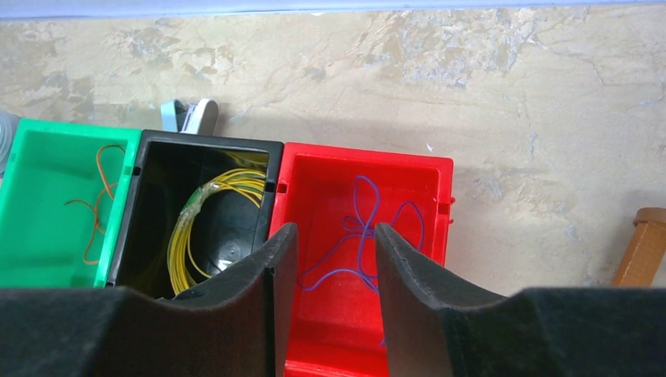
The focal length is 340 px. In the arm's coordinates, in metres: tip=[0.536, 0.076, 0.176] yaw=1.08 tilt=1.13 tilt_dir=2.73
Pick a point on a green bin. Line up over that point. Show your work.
Green bin: at (52, 174)
Spot straight below the gripper: (367, 250)
Error right in the image: about -0.285 m
Error up in the image: about 0.067 m
Image right, in the arm's axes = (cos(yaw), sin(yaw)) = (cos(1.08), sin(1.08)) = (0.471, 0.882)
Image up, in the arm's axes = (-sin(yaw), cos(yaw)) = (-0.882, 0.471)
Move = error right * image right + error up * image up = -0.285 * (0.471, 0.882) + 0.067 * (-0.882, 0.471) = (-0.193, -0.220) m
Goal = tip + move = (0.536, 0.076) + (-0.193, -0.220) = (0.343, -0.144) m
Length of the move = sqrt((-0.193)^2 + (-0.220)^2) = 0.293 m
Already lined up (within 0.02 m)? 0.293 >= 0.02, so no
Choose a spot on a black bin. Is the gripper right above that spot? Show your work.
Black bin: at (181, 159)
Spot straight below the gripper: (367, 250)
Error right in the image: about -0.161 m
Error up in the image: about 0.080 m
Image right, in the arm's axes = (cos(yaw), sin(yaw)) = (cos(1.08), sin(1.08)) = (0.471, 0.882)
Image up, in the arm's axes = (-sin(yaw), cos(yaw)) = (-0.882, 0.471)
Move = error right * image right + error up * image up = -0.161 * (0.471, 0.882) + 0.080 * (-0.882, 0.471) = (-0.146, -0.104) m
Goal = tip + move = (0.536, 0.076) + (-0.146, -0.104) = (0.390, -0.028) m
Length of the move = sqrt((-0.146)^2 + (-0.104)^2) = 0.179 m
Lined up (within 0.02 m)? 0.179 >= 0.02, so no
